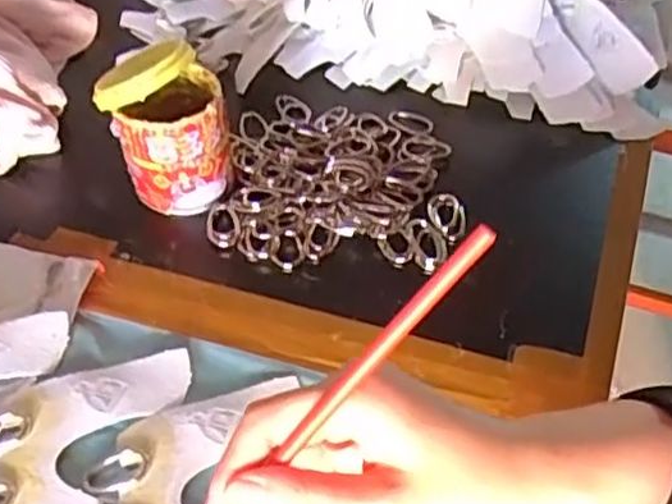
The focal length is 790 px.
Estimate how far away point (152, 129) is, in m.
0.45
